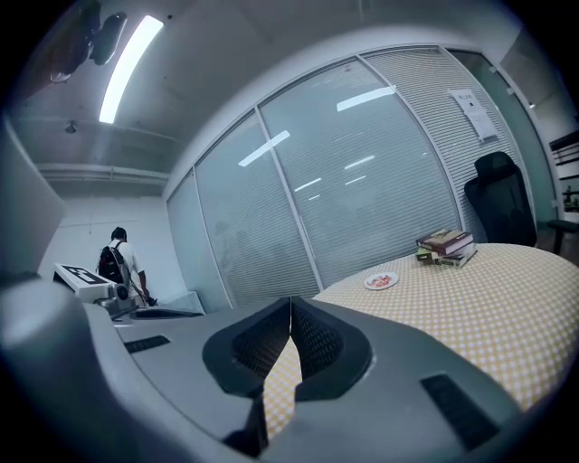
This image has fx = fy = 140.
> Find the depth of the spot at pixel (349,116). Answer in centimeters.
Around 76.6 centimeters.
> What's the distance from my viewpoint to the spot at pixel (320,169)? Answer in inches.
Approximately 35.5 inches.
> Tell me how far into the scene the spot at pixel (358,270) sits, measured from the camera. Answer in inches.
33.7 inches, roughly.
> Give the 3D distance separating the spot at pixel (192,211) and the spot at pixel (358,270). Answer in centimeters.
Just about 194.8 centimeters.
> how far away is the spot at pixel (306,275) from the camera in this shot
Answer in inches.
The camera is 39.6 inches from the spot at pixel (306,275).
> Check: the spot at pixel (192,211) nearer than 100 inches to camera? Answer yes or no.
yes
